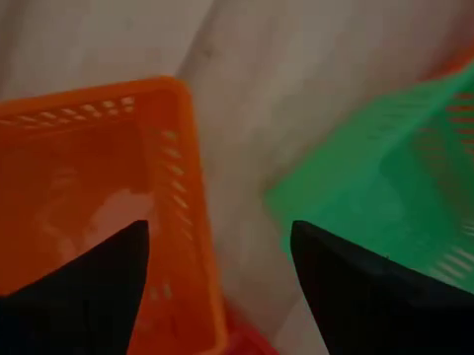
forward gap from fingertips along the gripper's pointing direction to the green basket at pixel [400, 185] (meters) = 0.100
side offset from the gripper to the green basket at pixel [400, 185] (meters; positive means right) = 0.126
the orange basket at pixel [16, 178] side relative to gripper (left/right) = left
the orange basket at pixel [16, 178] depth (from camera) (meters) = 0.160
